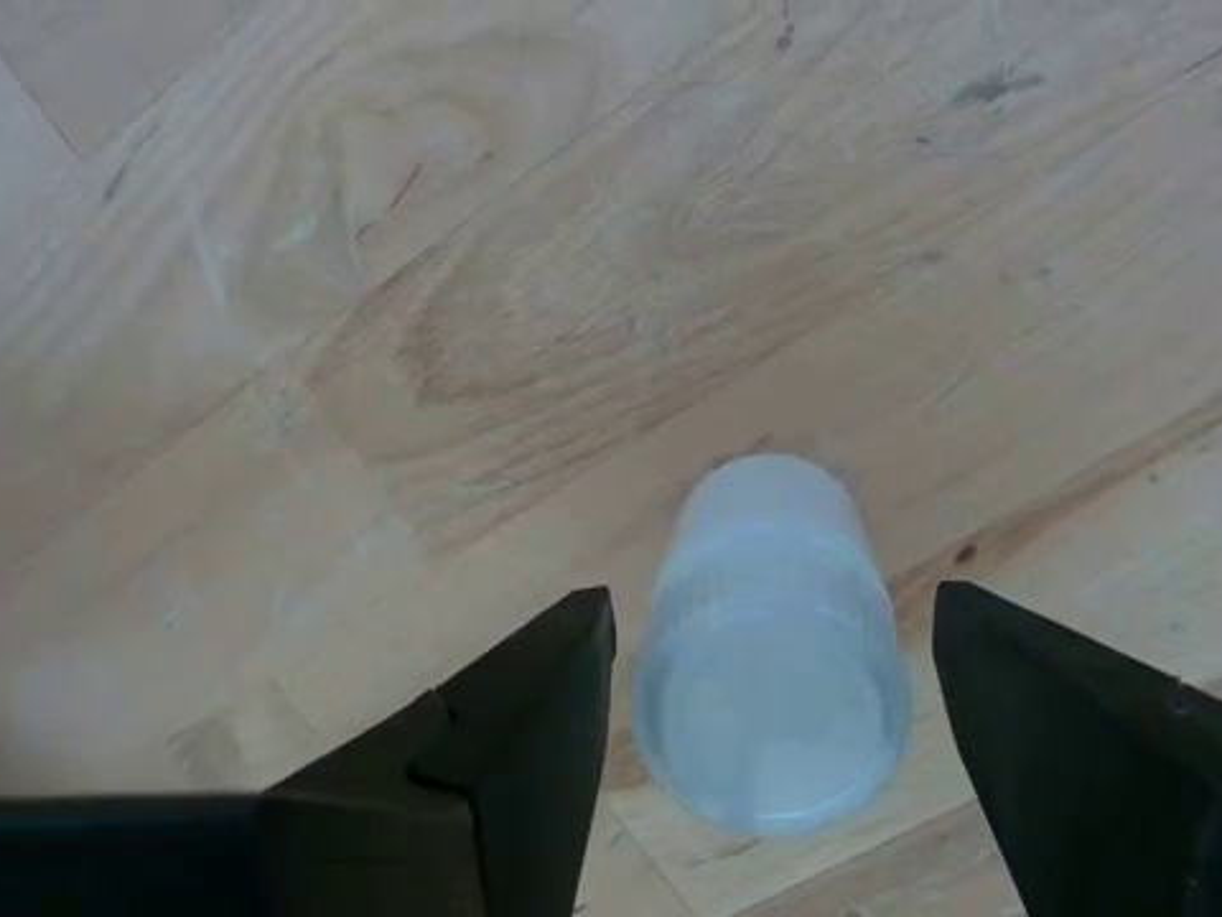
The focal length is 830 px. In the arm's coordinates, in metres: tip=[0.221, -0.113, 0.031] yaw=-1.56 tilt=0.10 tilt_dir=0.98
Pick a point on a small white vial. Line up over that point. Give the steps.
Small white vial: at (770, 650)
Spot straight below the gripper: (775, 610)
Offset right in the picture: about -0.001 m
Offset up in the picture: about 0.001 m
Picture right, in the arm's axes = (cos(yaw), sin(yaw)) = (cos(-1.56), sin(-1.56)) = (0.011, -1.000)
Picture up, in the arm's axes = (-sin(yaw), cos(yaw)) = (1.000, 0.011)
Move = offset right * picture right + offset up * picture up = -0.001 * (0.011, -1.000) + 0.001 * (1.000, 0.011) = (0.001, 0.001) m
Goal = tip + move = (0.221, -0.113) + (0.001, 0.001) = (0.222, -0.112) m
Distance to move = sqrt(0.001^2 + 0.001^2) = 0.001 m
Lined up before the move (within 0.02 m)? 0.001 < 0.02, so yes
